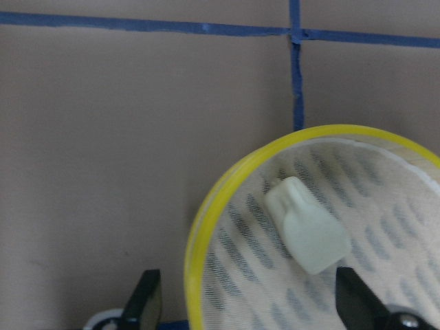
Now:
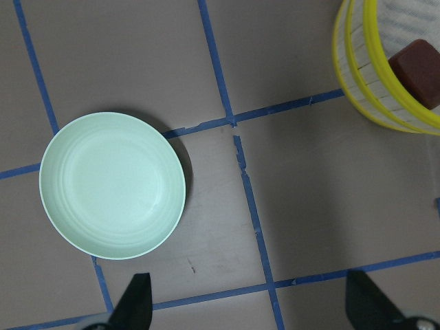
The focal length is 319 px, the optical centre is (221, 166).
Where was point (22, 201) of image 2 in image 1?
out of view
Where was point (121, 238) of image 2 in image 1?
out of view
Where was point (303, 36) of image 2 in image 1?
[143, 223]
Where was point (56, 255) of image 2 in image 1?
out of view
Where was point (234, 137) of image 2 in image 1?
out of view
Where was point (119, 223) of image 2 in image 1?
out of view
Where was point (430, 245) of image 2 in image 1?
out of view
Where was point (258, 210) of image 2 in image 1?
out of view
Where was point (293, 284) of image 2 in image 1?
out of view
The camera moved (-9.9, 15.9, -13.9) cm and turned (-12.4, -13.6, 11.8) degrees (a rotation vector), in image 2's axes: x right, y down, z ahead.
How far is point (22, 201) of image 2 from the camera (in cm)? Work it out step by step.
Same point in image 1: out of view, so can't triangulate
Depth by eye ≈ 46.4 cm
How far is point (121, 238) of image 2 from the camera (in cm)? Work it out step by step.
Same point in image 1: out of view, so can't triangulate
Depth by eye ≈ 45.0 cm
